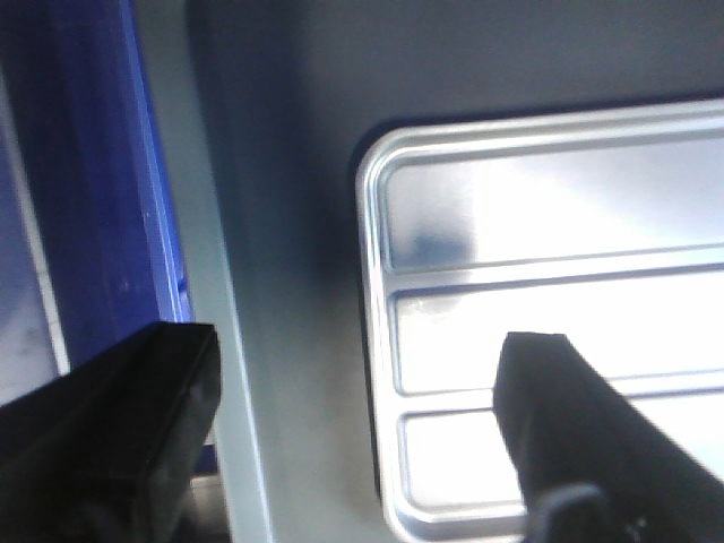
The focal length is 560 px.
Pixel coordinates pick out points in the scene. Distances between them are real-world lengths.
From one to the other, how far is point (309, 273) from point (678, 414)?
122 millimetres

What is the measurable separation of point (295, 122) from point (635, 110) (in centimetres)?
9.2

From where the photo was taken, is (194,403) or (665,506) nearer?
(665,506)

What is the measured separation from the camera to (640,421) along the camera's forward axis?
0.278ft

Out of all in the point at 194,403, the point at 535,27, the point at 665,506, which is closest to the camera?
the point at 665,506

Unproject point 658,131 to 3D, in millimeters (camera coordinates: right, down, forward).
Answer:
(85, -31, 156)

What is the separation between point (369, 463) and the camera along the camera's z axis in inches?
7.32

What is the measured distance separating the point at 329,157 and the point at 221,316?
5.7 centimetres

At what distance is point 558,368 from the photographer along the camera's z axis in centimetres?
10.0

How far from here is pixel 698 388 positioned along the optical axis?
17.4 centimetres

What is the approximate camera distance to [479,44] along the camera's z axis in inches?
5.82

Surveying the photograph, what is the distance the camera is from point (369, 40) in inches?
5.83

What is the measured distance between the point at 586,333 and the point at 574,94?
0.230 feet

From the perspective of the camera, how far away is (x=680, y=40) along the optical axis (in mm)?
149

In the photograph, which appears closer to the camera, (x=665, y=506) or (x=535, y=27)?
(x=665, y=506)

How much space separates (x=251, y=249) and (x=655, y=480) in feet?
0.392

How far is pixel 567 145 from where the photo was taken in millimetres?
156

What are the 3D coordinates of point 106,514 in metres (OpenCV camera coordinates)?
(-0.029, 0.032, 0.069)

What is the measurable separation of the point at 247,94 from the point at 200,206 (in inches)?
1.30

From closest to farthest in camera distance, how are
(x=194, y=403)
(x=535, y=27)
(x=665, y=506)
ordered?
1. (x=665, y=506)
2. (x=194, y=403)
3. (x=535, y=27)

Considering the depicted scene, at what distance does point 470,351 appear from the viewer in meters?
0.172

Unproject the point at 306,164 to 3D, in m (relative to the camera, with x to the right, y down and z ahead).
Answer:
(-0.012, -0.023, 0.158)

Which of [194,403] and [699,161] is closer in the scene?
[194,403]
